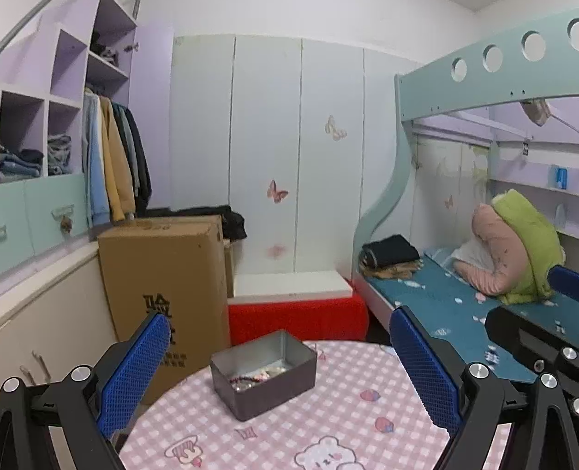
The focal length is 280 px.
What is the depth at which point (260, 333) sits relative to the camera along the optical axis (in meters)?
1.437

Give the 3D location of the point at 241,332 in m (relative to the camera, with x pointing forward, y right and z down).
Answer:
(1.414, -0.247, 0.509)

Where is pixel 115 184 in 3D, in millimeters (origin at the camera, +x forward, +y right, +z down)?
(1012, -717, -213)

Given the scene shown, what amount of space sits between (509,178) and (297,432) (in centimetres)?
220.2

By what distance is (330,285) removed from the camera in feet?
5.139

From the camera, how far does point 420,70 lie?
1.280 meters

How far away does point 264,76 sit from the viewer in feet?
4.839

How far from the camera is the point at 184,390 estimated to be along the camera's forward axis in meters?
0.394

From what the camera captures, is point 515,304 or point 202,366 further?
point 515,304

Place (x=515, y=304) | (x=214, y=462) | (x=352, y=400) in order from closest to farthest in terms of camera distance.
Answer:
(x=214, y=462), (x=352, y=400), (x=515, y=304)

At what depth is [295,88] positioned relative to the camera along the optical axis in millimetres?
1519

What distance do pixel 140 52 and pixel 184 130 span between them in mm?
573

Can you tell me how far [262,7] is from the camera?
1358mm

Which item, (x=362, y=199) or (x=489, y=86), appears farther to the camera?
(x=362, y=199)

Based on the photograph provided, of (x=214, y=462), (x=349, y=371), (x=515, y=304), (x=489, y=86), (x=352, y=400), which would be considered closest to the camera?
(x=214, y=462)

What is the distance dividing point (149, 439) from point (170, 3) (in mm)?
2077

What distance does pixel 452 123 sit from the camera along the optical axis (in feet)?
5.440

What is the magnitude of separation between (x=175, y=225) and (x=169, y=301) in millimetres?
291

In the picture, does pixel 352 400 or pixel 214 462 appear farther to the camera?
pixel 352 400

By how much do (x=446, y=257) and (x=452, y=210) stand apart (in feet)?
1.223

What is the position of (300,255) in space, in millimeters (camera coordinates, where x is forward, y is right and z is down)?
(1764, 66, 129)

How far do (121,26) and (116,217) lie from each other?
1175 mm

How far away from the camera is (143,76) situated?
128.0 centimetres
